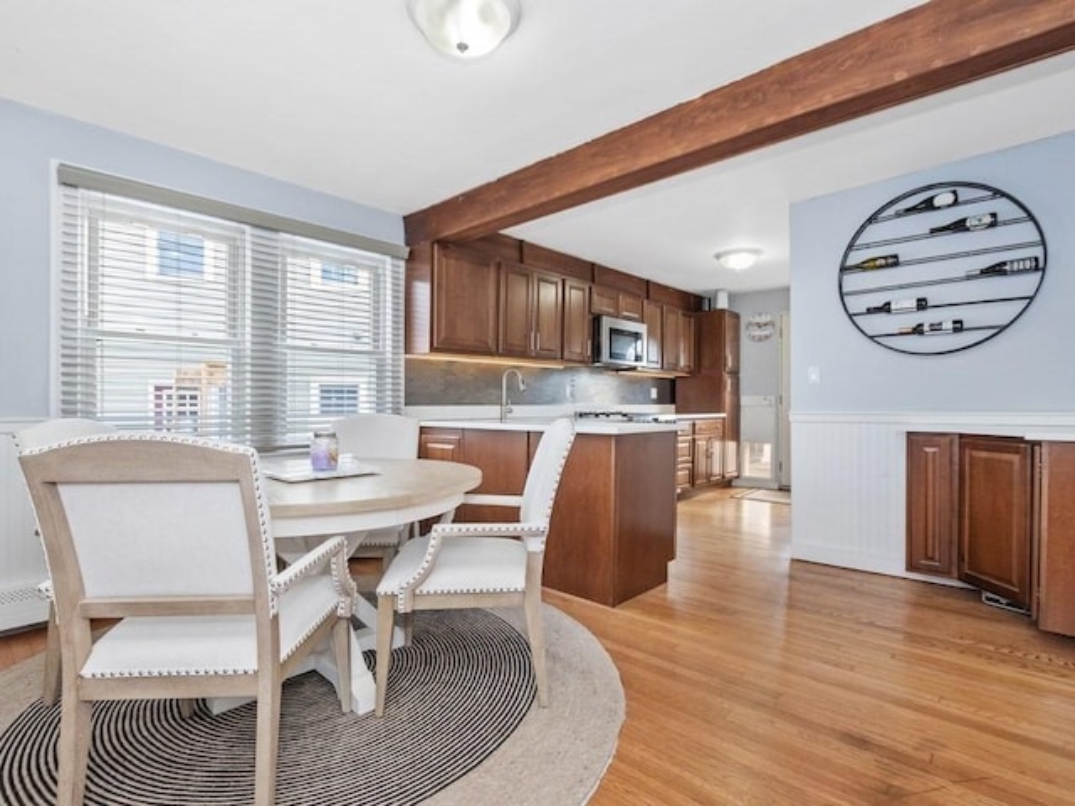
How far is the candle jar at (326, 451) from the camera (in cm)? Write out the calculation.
Endpoints: (323, 430), (323, 471)
Real size ~ 15.0 cm
Size in pixels = 471 - 430 = 41 px
Focal length ~ 550 px
Depth = focal length * real size / size in pixels = 550 * 15.0 / 41 = 201.2 cm
